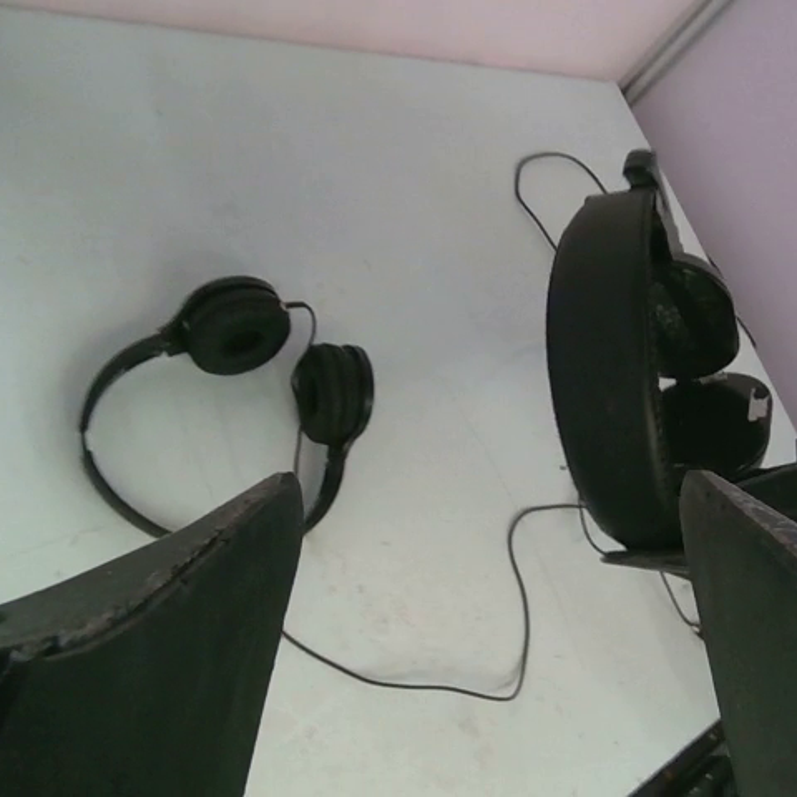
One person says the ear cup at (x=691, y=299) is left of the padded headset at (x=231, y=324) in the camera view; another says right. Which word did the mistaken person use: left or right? left
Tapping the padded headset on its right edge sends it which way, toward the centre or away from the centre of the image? away from the centre
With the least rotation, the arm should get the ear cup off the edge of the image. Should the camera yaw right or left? left
